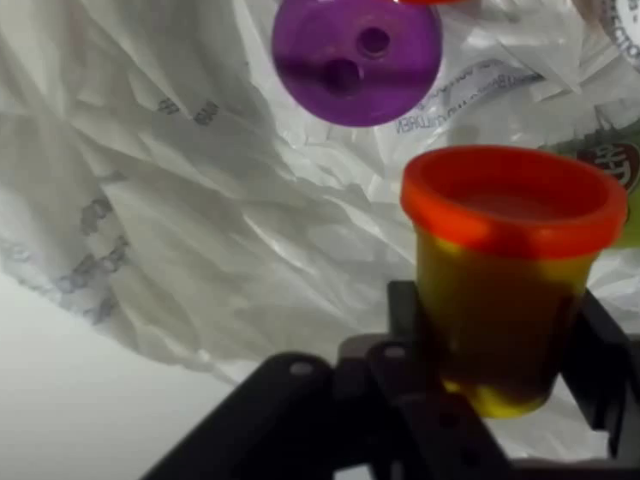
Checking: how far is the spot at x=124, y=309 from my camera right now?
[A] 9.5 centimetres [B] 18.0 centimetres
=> [B]
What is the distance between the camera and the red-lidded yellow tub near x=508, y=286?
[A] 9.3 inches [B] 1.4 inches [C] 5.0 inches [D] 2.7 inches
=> [C]
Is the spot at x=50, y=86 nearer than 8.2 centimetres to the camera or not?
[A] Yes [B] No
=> [B]
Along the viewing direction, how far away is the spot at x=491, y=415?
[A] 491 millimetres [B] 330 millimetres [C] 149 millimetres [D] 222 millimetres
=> [C]
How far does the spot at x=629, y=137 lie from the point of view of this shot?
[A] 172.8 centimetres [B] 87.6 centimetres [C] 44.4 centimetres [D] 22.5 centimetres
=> [D]
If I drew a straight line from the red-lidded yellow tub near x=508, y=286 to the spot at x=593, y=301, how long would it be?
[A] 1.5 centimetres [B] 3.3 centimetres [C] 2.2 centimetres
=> [B]
